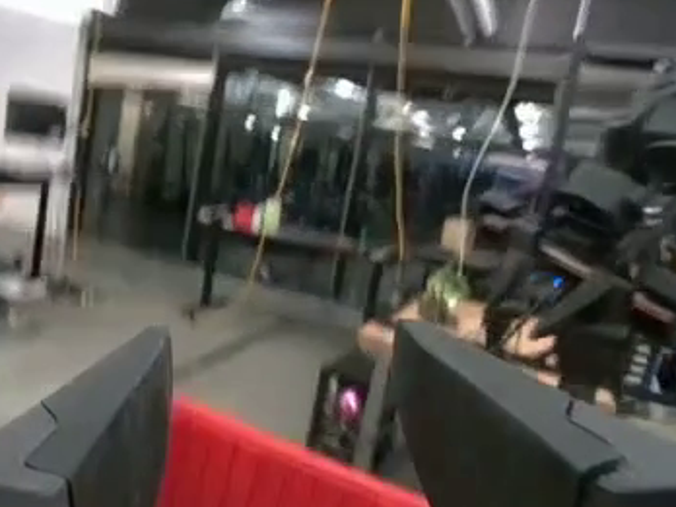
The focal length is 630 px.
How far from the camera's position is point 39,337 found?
359.9 cm

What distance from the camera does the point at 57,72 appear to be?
509.7 centimetres

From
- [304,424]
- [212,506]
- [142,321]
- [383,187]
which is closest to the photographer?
[212,506]

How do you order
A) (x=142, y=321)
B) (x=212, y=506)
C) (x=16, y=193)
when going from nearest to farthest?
1. (x=212, y=506)
2. (x=16, y=193)
3. (x=142, y=321)

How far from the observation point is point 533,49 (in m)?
4.768

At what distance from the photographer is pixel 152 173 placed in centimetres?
558.2

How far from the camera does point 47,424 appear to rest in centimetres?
6.5

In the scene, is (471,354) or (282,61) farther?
(282,61)

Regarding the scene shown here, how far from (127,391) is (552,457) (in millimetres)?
48

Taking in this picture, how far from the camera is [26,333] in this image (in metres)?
3.619

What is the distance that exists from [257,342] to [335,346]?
601 mm

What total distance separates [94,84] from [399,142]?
2894mm

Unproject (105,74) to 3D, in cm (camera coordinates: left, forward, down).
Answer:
(216.0, 556.9, -167.0)

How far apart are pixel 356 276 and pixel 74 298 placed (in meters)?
2.202

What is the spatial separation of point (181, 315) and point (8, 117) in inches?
71.91

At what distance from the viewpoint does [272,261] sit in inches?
208.30

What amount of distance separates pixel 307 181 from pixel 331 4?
1422 mm

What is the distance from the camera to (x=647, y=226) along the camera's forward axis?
1.806ft

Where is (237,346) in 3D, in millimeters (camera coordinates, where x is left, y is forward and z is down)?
(681, 4187, 626)

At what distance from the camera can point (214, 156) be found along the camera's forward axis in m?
5.419

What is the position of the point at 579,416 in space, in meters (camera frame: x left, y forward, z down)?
(-0.027, 0.076, 0.018)

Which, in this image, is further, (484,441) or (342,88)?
(342,88)

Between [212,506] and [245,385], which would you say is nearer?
[212,506]
